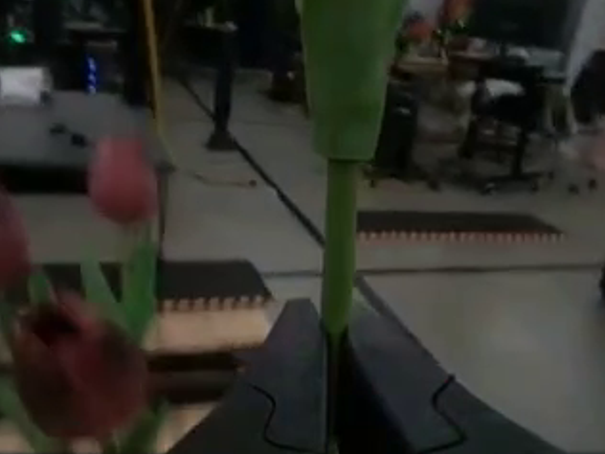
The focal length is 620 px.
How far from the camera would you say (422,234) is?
3.548m

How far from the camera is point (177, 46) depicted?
527.1 cm

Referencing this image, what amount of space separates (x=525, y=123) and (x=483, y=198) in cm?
76.7

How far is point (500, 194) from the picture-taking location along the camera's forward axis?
444.9cm

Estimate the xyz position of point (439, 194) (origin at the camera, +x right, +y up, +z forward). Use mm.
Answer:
(928, 223, 4297)

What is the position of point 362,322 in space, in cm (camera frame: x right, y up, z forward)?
(0.9, -1.4, 9.4)

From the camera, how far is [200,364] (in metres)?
0.654

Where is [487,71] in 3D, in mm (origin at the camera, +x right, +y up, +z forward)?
(1334, 1127, 4563)

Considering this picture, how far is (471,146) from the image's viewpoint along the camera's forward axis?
190.15 inches

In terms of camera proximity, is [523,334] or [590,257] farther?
[590,257]

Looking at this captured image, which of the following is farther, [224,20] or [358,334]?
[224,20]

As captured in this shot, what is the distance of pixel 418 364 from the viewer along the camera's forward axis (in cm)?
7.9

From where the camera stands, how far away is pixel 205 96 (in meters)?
5.438

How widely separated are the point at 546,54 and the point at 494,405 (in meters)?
3.120

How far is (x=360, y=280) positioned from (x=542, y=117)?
8.355 feet

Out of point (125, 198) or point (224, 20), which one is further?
point (224, 20)

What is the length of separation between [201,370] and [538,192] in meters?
4.372

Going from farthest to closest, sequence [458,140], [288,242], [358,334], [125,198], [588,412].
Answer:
[458,140] > [288,242] > [588,412] > [125,198] > [358,334]

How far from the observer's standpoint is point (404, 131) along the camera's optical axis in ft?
15.263

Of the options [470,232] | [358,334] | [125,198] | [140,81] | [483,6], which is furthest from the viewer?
[483,6]

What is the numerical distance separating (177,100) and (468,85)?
242.5cm

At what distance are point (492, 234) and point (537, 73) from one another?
148.9cm

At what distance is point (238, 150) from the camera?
181.96 inches
